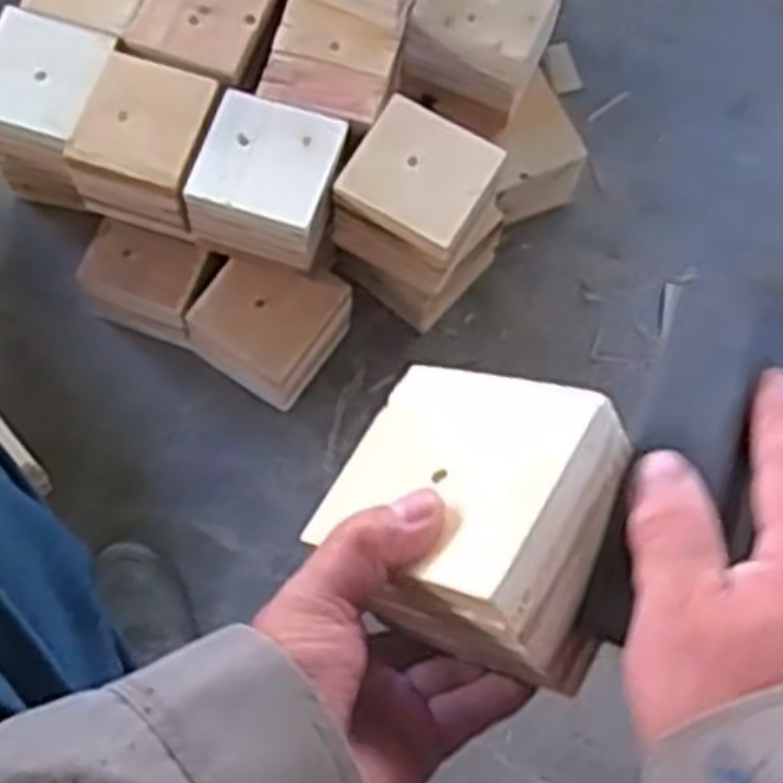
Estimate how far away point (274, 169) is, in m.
0.781
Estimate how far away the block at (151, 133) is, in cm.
83.2
